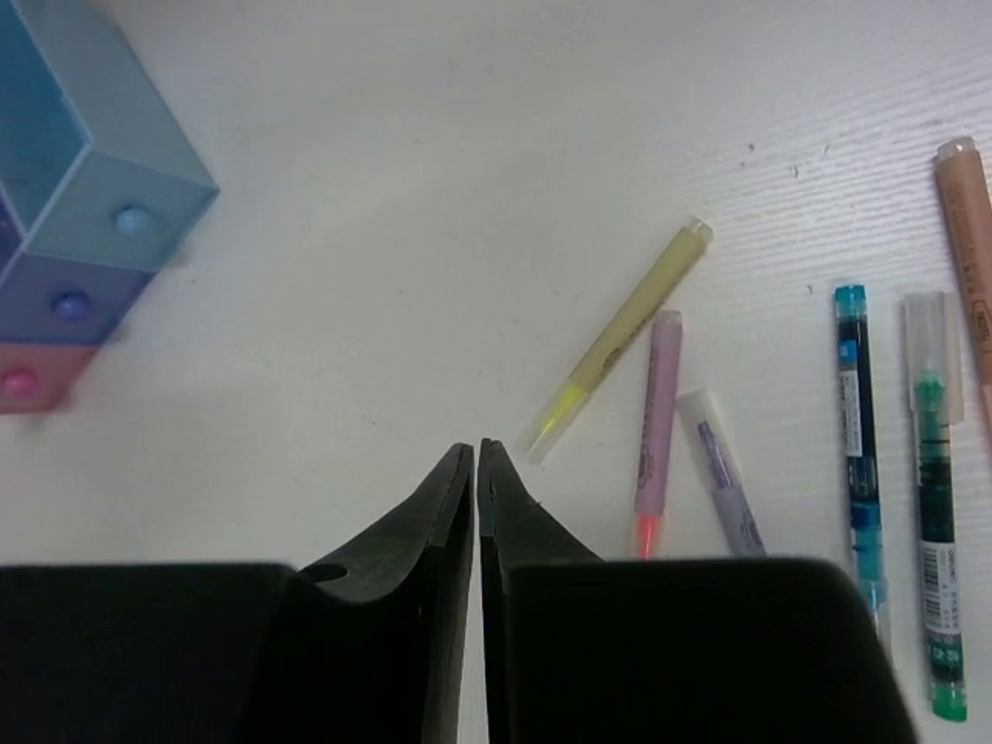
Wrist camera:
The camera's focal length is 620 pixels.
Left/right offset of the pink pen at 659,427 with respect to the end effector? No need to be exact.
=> right 7 centimetres
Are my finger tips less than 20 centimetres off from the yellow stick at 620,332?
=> yes
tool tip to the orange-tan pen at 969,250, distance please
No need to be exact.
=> 17 centimetres
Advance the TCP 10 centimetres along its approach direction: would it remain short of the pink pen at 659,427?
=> no
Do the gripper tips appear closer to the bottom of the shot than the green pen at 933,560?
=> no
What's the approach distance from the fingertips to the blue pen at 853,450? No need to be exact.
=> 3 centimetres
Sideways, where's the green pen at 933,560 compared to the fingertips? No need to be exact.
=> right 15 centimetres
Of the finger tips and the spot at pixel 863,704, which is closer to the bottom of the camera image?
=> the spot at pixel 863,704
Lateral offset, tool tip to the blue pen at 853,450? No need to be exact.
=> right 13 centimetres
